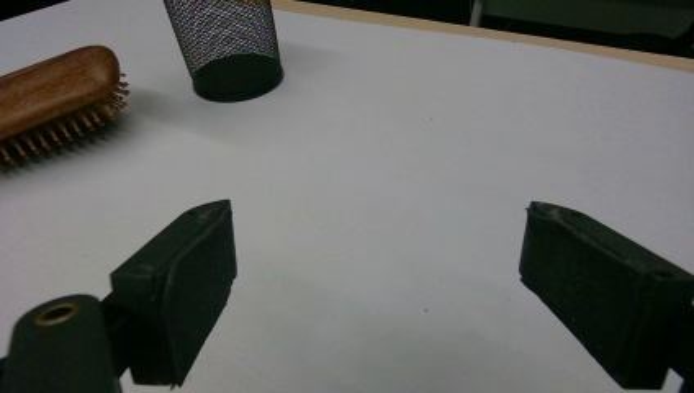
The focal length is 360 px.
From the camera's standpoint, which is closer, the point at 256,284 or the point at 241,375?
the point at 241,375

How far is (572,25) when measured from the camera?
1.44 metres

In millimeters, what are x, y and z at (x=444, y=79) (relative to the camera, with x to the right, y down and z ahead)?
(87, -104, 316)

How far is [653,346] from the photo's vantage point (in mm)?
64

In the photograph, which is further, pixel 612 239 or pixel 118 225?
pixel 118 225

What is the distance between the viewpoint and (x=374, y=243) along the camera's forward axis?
193 millimetres

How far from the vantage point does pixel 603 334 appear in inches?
2.82

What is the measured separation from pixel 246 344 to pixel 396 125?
0.18m

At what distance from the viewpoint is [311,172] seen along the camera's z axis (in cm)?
23.5

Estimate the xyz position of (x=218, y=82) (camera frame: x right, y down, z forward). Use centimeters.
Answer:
(-10.5, -9.3, 29.2)

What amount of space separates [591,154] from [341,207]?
174 millimetres

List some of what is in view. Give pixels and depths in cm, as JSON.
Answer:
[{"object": "brush", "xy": [53, 90], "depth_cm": 24.1}, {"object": "cup", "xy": [225, 45], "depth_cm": 27.2}]

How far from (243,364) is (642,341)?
13.8 cm

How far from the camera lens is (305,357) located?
5.97 inches

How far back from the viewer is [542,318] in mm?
159

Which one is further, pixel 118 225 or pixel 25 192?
pixel 25 192

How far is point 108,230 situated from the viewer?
0.677 ft
